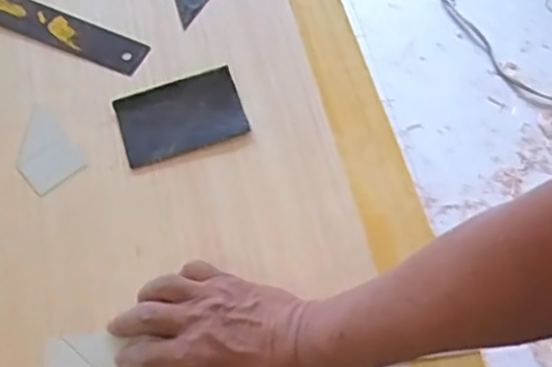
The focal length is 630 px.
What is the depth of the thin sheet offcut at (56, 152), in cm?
58.0
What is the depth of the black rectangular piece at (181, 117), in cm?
59.7
